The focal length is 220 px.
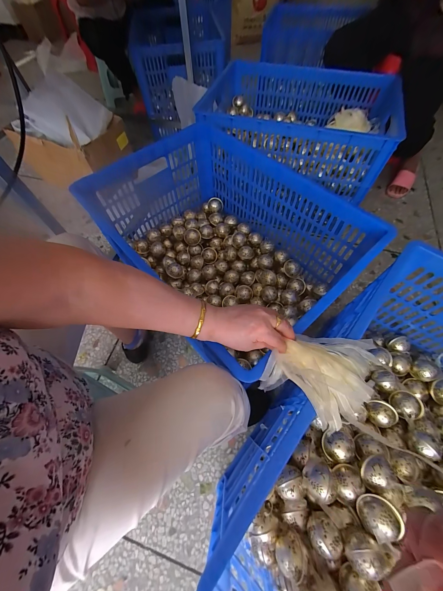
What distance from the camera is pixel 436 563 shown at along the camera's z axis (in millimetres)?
122

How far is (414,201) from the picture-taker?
1.08 m

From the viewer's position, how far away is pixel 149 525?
57.2 cm

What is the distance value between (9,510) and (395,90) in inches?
54.62

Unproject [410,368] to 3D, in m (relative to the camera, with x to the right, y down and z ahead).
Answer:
(0.500, 0.192, 0.590)

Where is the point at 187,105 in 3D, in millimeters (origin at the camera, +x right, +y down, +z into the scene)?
(-179, -987, 1162)

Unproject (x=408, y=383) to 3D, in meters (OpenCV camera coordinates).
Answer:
(0.490, 0.229, 0.583)

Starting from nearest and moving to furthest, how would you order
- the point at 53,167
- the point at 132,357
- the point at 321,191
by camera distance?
the point at 321,191, the point at 132,357, the point at 53,167

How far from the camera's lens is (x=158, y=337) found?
816 mm

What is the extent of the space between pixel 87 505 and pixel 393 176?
150.5 cm

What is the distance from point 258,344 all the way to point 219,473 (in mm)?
511

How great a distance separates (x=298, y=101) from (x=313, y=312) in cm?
107.2

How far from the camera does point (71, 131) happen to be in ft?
2.96

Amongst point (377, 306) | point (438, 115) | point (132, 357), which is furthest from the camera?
point (438, 115)

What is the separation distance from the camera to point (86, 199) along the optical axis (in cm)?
61.8

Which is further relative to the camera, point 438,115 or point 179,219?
point 438,115

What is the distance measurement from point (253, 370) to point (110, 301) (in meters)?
0.23

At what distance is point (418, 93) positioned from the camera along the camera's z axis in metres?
0.76

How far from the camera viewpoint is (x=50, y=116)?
1.05 meters

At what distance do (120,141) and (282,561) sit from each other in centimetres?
149.3

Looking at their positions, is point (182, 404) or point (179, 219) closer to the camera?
point (182, 404)

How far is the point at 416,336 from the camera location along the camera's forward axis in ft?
2.00

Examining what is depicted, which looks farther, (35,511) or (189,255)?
(189,255)
